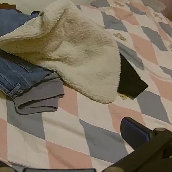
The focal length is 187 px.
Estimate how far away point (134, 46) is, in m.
0.88
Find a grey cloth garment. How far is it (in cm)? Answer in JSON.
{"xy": [38, 96], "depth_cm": 58.6}
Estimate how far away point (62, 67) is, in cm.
64.2
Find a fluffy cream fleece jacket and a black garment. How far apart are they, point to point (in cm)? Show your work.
Fluffy cream fleece jacket: pixel (71, 54), depth ≈ 66.2 cm
Black garment: pixel (131, 81), depth ≈ 70.4 cm
Gap across the image ≈ 26.3 cm
Depth gap = 70.4 - 66.2 = 4.2 cm
Distance = sqrt(gap across the image^2 + depth gap^2) = sqrt(26.3^2 + 4.2^2) = 26.6 cm
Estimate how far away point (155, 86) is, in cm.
71.2
